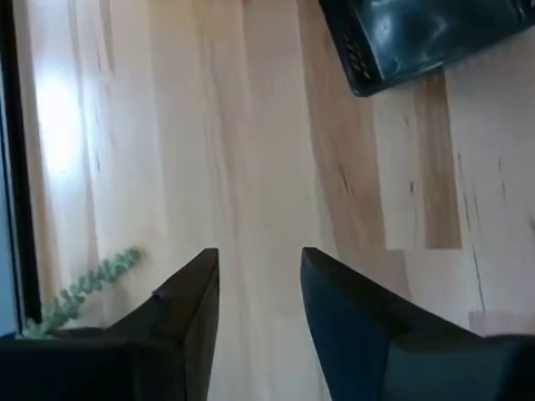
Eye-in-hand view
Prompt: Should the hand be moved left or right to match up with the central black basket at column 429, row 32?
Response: right

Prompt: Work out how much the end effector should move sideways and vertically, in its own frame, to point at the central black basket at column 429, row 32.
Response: 11.7 cm right / 8.0 cm up

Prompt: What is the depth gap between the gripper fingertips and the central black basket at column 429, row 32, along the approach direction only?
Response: 15.7 cm

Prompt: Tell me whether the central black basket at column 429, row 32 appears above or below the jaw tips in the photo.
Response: above

